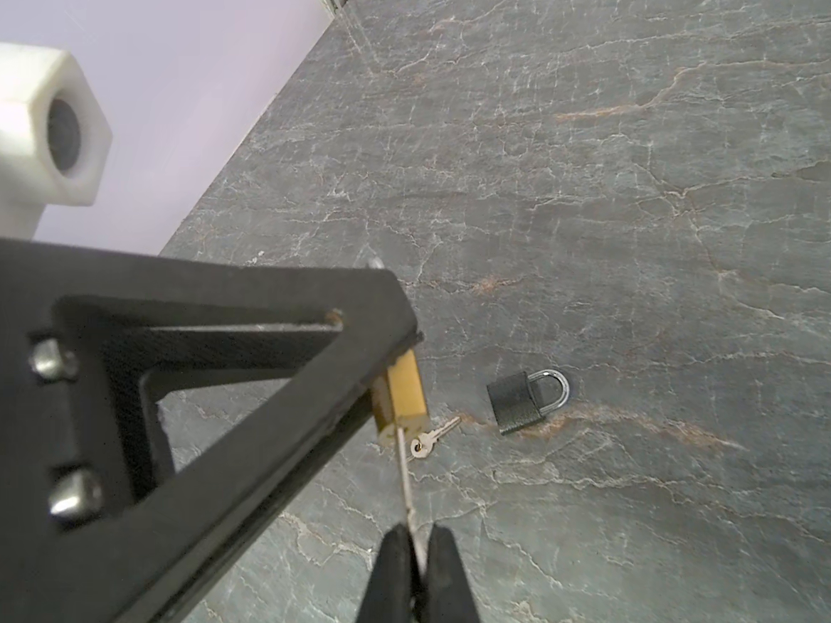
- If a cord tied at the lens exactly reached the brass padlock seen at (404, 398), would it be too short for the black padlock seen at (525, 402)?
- yes
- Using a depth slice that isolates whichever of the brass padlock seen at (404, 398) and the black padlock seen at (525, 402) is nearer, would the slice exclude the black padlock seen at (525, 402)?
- yes
